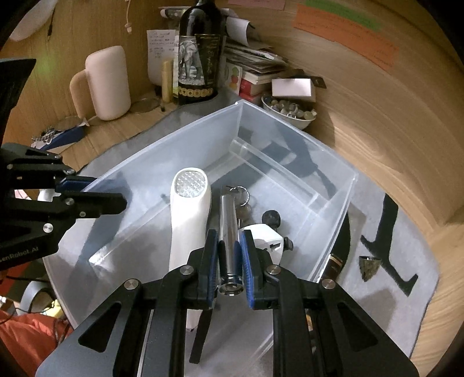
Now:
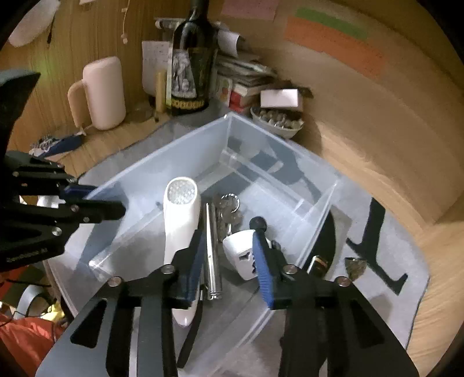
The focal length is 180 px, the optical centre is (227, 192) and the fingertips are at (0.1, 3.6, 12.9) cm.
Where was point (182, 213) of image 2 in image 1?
[191, 206]
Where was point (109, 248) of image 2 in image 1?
[111, 244]
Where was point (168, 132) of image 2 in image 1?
[175, 122]
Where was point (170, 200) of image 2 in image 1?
[178, 193]
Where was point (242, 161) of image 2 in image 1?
[253, 152]
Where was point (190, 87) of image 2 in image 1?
[198, 74]
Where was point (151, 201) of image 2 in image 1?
[156, 193]
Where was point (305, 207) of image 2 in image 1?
[320, 202]
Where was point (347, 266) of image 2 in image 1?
[361, 265]
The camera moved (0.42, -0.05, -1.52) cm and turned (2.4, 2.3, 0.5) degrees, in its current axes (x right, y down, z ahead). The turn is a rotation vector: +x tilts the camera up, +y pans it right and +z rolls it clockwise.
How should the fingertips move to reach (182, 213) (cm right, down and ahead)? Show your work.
Match in image 1: (191, 206)
Lens distortion: small
Corrected for the turn = (191, 206) rotated by (-2.4, -2.3, -0.5) degrees = (183, 214)
Parallax in x = 183 - 182 = 1 px, too small to triangulate
Estimated depth ≈ 16.6 cm
Right of the camera = (x - centre x) * depth / focal length = (182 - 227) * 16.6 / 180 = -4.2 cm
Down from the camera = (y - centre y) * depth / focal length = (213 - 192) * 16.6 / 180 = 1.9 cm
From the fingertips = (right, down, depth) - fingertips = (-4.2, 1.9, 16.6) - (0.1, 3.6, 12.9) = (-4.3, -1.7, 3.7) cm
If I closed now, would that point be between the fingertips? no
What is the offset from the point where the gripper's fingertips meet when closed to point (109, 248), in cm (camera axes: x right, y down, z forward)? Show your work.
Match in image 1: (111, 244)
Lens distortion: too large to triangulate
Estimated depth ≈ 16.2 cm
Right of the camera ≈ -13.2 cm
Down from the camera ≈ 6.3 cm
From the fingertips = (right, down, depth) - fingertips = (-13.2, 6.3, 16.2) - (0.1, 3.6, 12.9) = (-13.3, 2.7, 3.3) cm
If I closed now, would that point be between the fingertips? no
